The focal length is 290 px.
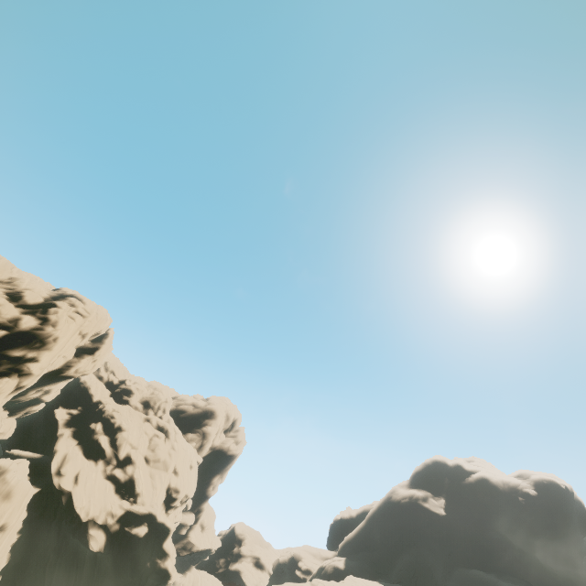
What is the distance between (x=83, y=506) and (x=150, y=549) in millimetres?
10232

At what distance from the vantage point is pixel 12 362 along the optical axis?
108ft

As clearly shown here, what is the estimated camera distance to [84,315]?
4112cm

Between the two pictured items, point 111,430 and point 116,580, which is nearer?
point 116,580

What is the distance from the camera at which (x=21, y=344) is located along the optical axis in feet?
109

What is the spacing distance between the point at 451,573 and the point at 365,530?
1913 cm

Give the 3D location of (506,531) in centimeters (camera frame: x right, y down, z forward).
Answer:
(4472, 4989, 6128)

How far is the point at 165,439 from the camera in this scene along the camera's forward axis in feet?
182

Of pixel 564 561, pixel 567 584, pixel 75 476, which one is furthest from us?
pixel 564 561

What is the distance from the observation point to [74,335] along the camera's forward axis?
129 ft

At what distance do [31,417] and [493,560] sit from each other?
296 ft

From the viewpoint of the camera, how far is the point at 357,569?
58250 millimetres

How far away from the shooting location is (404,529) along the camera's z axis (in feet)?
206

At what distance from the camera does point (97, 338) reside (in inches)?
1847

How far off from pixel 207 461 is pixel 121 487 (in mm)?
40286

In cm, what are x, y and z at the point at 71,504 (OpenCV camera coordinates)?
(-2785, 2670, 3691)

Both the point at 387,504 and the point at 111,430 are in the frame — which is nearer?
the point at 111,430

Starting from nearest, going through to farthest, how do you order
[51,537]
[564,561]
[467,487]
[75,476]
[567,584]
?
[51,537] → [75,476] → [567,584] → [564,561] → [467,487]

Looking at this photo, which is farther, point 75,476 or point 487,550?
point 487,550

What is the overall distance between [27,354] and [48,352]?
2093 millimetres

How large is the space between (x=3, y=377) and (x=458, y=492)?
296 feet

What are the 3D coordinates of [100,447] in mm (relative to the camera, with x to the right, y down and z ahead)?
(-30362, 24304, 46156)

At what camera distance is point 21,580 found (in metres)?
31.2
